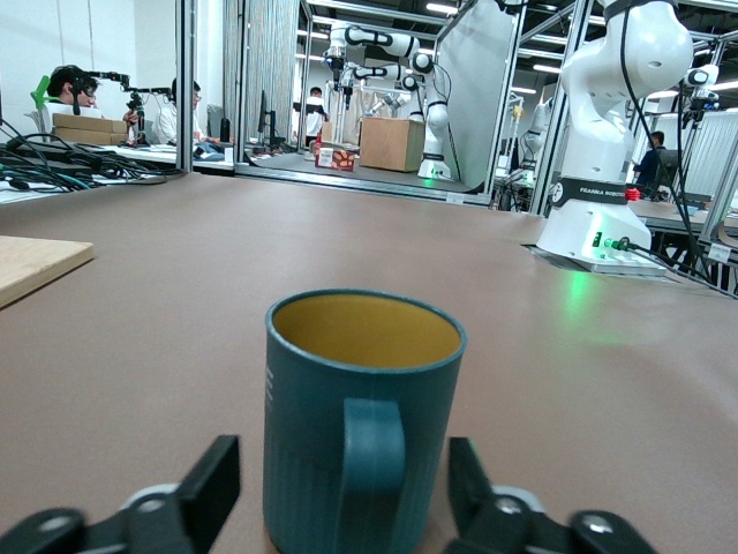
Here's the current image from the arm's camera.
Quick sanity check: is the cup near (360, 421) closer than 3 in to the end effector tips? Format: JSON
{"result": true}
